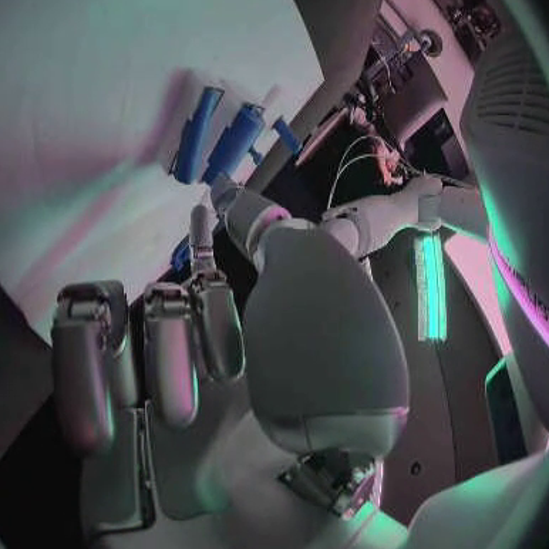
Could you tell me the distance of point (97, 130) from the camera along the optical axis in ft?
0.16

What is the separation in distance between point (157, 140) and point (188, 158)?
23 millimetres

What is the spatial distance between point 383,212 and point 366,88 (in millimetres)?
544

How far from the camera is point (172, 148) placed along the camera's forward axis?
10.8 centimetres

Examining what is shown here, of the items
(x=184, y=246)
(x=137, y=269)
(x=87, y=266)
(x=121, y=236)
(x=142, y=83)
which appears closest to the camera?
(x=142, y=83)

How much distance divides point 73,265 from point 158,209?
0.09 metres

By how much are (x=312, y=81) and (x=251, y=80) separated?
15.8cm

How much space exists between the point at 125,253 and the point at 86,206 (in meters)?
0.09

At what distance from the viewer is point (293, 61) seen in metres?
0.14

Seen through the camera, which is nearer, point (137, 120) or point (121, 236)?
point (137, 120)

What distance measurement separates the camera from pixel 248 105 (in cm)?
11.2

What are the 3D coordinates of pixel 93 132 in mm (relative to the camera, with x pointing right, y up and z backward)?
(-76, 49, -48)

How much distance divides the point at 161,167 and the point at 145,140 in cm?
3.1

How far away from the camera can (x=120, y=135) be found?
0.06 m

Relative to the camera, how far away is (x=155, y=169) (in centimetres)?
10.9

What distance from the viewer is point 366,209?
16.21 inches

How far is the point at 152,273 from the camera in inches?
10.83

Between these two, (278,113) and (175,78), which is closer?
(175,78)

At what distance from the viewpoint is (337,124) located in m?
1.43

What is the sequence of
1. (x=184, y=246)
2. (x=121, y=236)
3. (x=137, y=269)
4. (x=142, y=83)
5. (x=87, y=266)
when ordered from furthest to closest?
1. (x=184, y=246)
2. (x=137, y=269)
3. (x=121, y=236)
4. (x=87, y=266)
5. (x=142, y=83)

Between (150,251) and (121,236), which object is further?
(150,251)

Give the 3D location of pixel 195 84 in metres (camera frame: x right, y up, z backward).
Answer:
(-0.039, 0.081, -0.075)

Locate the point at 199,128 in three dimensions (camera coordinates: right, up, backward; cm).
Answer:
(-4.1, 6.8, -9.2)
